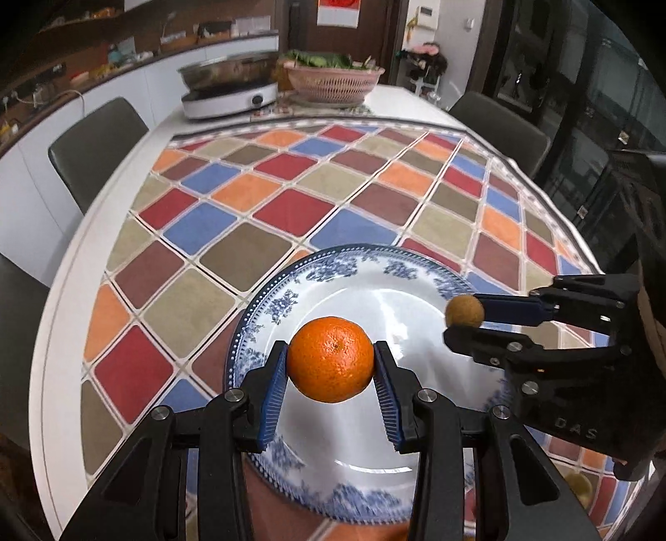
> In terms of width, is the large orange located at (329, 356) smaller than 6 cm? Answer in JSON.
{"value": true}
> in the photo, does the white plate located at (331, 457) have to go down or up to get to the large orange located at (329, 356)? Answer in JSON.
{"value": "up"}
